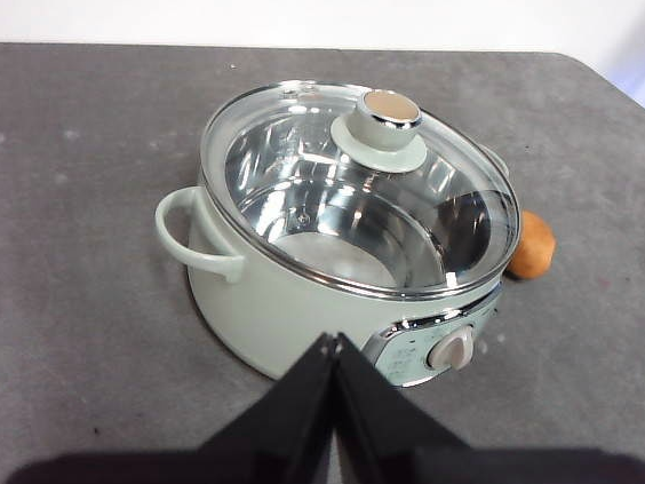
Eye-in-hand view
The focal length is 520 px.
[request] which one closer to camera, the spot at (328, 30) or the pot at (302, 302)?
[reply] The pot at (302, 302)
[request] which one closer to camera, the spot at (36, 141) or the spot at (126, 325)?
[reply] The spot at (126, 325)
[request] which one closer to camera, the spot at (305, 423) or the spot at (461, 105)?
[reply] The spot at (305, 423)
